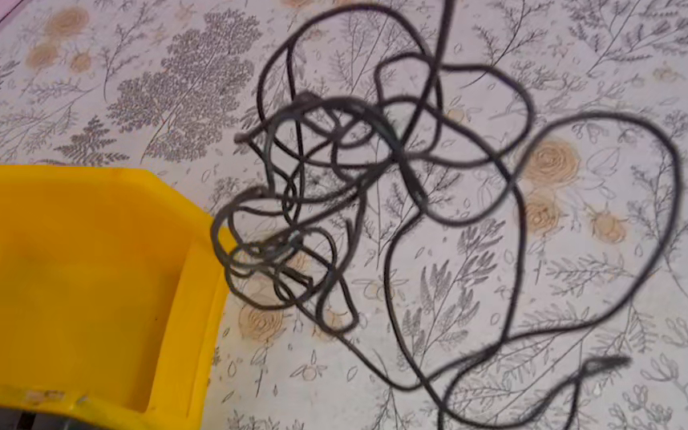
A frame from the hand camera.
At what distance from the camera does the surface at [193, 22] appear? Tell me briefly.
Somewhere near 46.3 centimetres.
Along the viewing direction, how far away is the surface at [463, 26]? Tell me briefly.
Depth: 44.5 centimetres.
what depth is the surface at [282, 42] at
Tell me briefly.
Estimated at 44.4 centimetres.
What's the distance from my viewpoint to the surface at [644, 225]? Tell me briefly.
34.0 centimetres, roughly.
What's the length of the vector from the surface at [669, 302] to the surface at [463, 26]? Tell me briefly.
23.8 centimetres or so.
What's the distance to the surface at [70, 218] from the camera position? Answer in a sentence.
It's 29.4 centimetres away.
